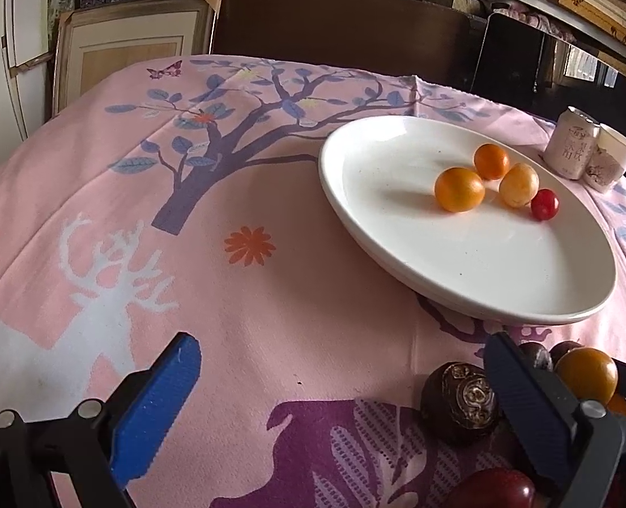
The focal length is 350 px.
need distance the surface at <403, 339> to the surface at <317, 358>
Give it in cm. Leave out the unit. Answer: 4.9
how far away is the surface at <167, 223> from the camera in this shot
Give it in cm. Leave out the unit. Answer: 22.5
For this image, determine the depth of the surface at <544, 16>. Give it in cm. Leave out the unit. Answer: 86.7
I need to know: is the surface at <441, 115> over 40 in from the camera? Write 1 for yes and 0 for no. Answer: 0
